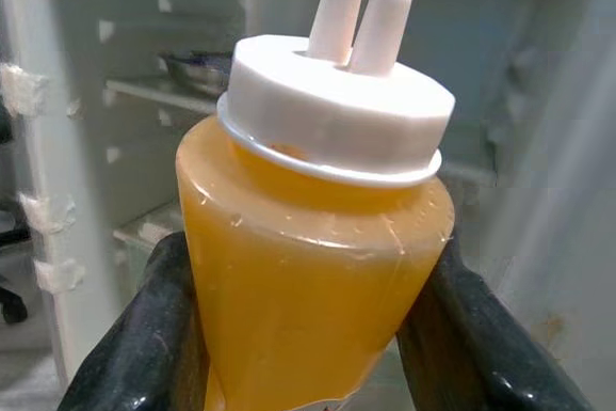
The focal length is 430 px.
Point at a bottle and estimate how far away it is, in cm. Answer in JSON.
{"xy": [319, 217], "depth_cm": 5.9}
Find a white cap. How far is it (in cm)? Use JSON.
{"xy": [368, 127], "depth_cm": 5.5}
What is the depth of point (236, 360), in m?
0.078
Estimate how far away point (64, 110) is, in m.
0.412
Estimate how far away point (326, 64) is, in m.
0.064
